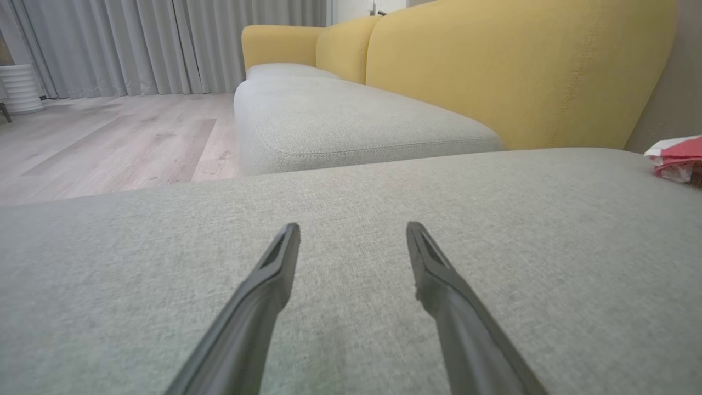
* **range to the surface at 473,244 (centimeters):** 15
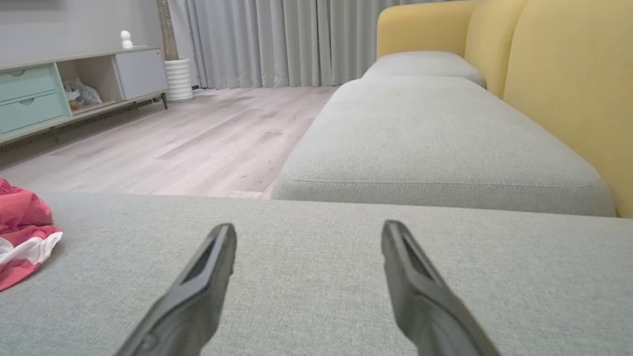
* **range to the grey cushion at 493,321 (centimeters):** 24
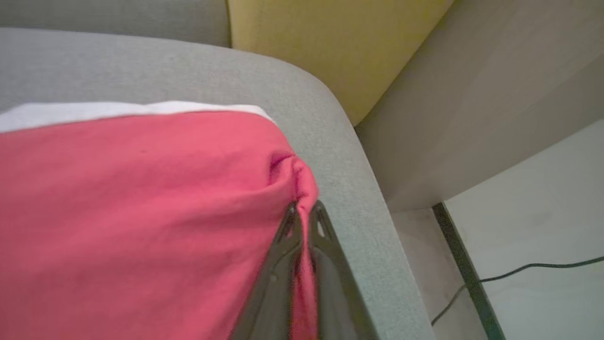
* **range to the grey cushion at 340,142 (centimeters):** 25
